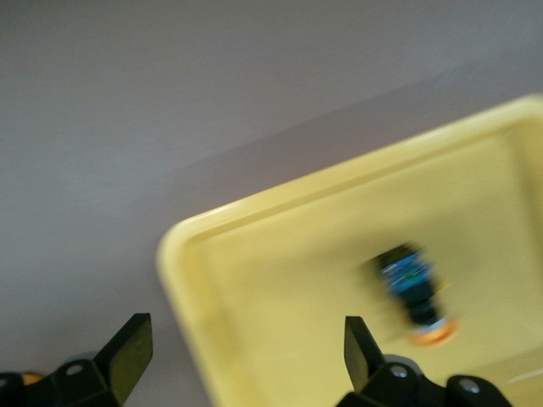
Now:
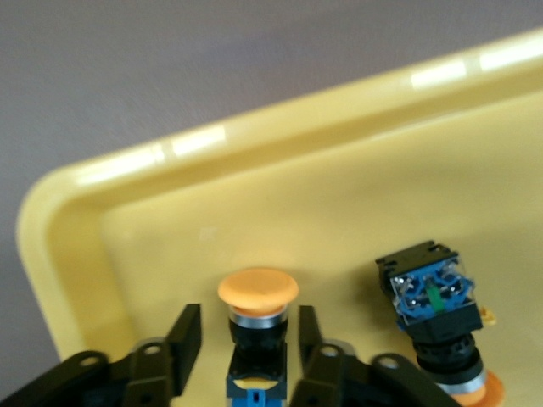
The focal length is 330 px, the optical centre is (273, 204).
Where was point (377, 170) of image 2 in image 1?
[368, 203]
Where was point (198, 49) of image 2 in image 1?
[252, 139]
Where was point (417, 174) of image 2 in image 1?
[392, 203]
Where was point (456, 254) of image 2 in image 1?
[417, 251]
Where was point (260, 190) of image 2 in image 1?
[296, 221]
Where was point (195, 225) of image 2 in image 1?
[257, 247]
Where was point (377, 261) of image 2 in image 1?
[373, 259]
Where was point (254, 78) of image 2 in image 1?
[288, 154]
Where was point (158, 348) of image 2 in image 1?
on the gripper
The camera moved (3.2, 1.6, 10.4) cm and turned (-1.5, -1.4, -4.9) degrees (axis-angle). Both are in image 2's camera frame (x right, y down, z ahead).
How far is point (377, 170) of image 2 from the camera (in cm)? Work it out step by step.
In image 1: (368, 203)
Lens distortion: small
With the camera's turn undone = (368, 203) rotated by (1.5, 1.4, 4.9) degrees = (377, 203)
Parallax in y = 203 - 170 = 33 px
Pixels from centre = 203 - 204 = -1 px
Depth = (focal length × move down - pixels from centre × move ahead) / parallax = (330 × 1.6 - (-1) × 10.4) / 33 = (528 - (-10.4)) / 33 = 538.4 / 33 = 16.3 cm
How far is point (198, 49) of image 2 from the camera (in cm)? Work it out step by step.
In image 1: (252, 139)
Lens distortion: small
With the camera's turn undone = (252, 139) rotated by (1.5, 1.4, 4.9) degrees = (266, 129)
Parallax in y = 129 - 49 = 80 px
Pixels from centre = 129 - 204 = -75 px
Depth = (focal length × move down - pixels from centre × move ahead) / parallax = (330 × 1.6 - (-75) × 10.4) / 80 = (528 - (-780)) / 80 = 1308 / 80 = 16.4 cm
